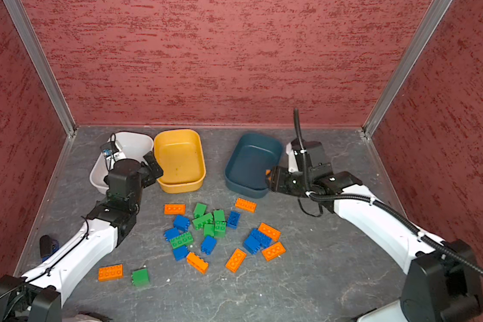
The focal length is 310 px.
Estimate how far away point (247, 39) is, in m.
0.97
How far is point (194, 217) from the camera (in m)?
0.98
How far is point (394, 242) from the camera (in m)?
0.50
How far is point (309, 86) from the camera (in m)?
1.12
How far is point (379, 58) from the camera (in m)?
1.04
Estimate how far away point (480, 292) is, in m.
0.45
